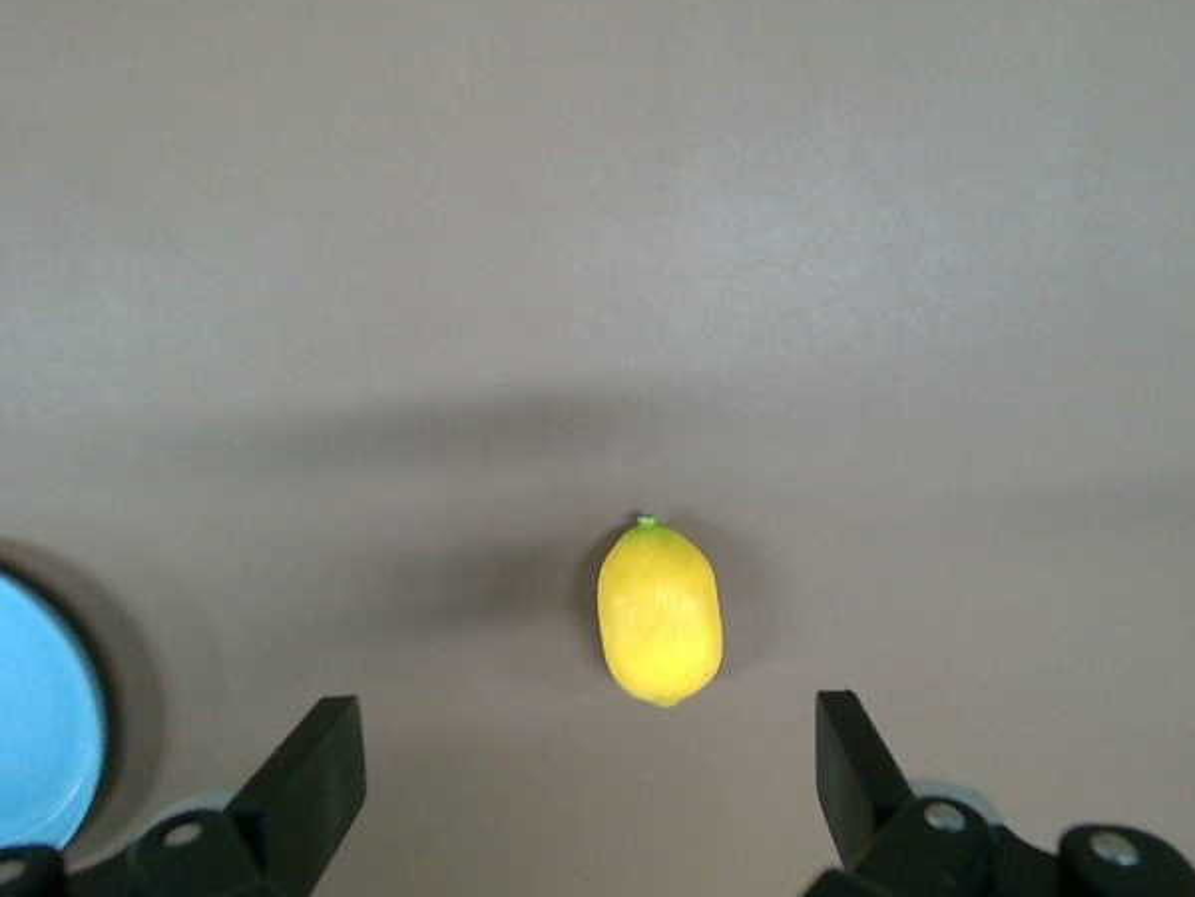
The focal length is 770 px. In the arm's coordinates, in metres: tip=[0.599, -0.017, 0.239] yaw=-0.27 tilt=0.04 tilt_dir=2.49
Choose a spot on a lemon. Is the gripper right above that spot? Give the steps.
Lemon: pixel (658, 583)
Going straight down, the gripper lands at: (636, 489)
Gap right in the image ~ 0.012 m
Gap up in the image ~ -0.034 m
Image right, in the arm's axes = (cos(yaw), sin(yaw)) = (cos(-0.27), sin(-0.27)) = (0.964, -0.267)
Image up, in the arm's axes = (-sin(yaw), cos(yaw)) = (0.267, 0.964)
Move = gap right * image right + gap up * image up = 0.012 * (0.964, -0.267) + (-0.034) * (0.267, 0.964) = (0.002, -0.036) m
Goal = tip + move = (0.599, -0.017) + (0.002, -0.036) = (0.601, -0.053) m
Distance to move = sqrt(0.002**2 + (-0.036)**2) = 0.036 m
Lined up (within 0.02 m)? 0.036 >= 0.02, so no
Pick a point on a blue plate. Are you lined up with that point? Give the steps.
Blue plate: pixel (50, 688)
Going straight down, the gripper lands at: (636, 489)
Gap right in the image ~ -0.319 m
Gap up in the image ~ -0.104 m
Image right, in the arm's axes = (cos(yaw), sin(yaw)) = (cos(-0.27), sin(-0.27)) = (0.964, -0.267)
Image up, in the arm's axes = (-sin(yaw), cos(yaw)) = (0.267, 0.964)
Move = gap right * image right + gap up * image up = -0.319 * (0.964, -0.267) + (-0.104) * (0.267, 0.964) = (-0.335, -0.015) m
Goal = tip + move = (0.599, -0.017) + (-0.335, -0.015) = (0.264, -0.032) m
Distance to move = sqrt((-0.335)**2 + (-0.015)**2) = 0.335 m
Lined up (within 0.02 m)? 0.335 >= 0.02, so no
